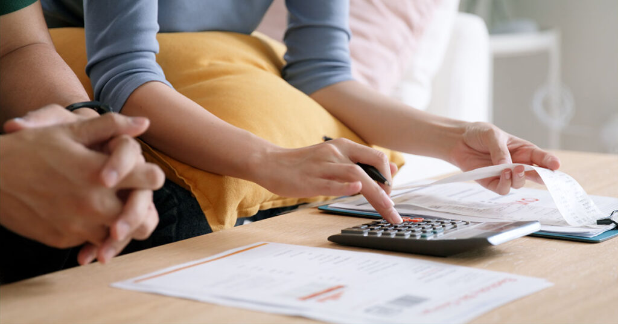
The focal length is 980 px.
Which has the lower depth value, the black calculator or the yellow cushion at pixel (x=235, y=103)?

black calculator

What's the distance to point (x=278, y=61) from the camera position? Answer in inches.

51.9

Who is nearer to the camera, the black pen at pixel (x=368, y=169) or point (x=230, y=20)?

black pen at pixel (x=368, y=169)

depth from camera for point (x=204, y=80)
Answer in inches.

45.3

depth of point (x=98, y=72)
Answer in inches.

42.4

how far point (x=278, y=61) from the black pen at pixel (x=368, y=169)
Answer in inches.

16.1

